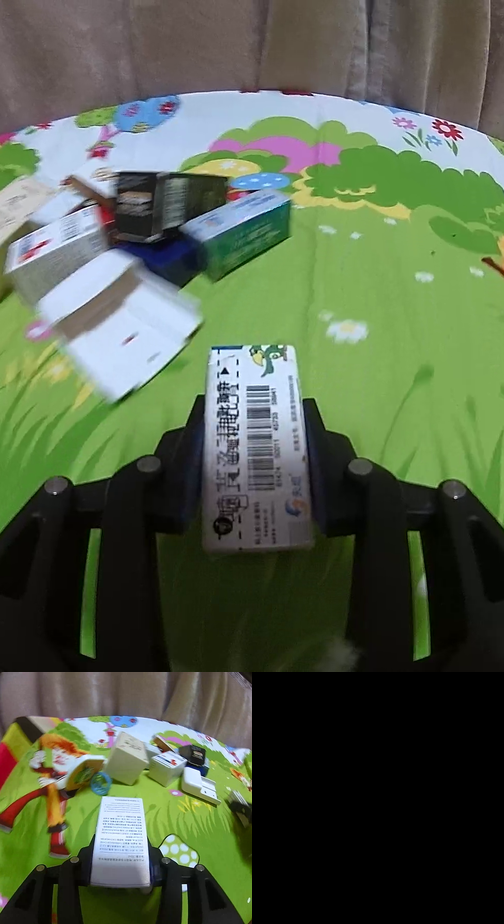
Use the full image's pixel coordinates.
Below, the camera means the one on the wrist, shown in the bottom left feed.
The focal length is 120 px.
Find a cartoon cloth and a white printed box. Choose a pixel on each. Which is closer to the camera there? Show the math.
Cartoon cloth: pixel (209, 827), depth ≈ 13.6 cm
White printed box: pixel (121, 836), depth ≈ 9.1 cm
Depths: 9.1 < 13.6
Closer: white printed box
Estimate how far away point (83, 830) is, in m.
0.136
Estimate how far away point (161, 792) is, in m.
0.180
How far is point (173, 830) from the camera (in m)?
0.135
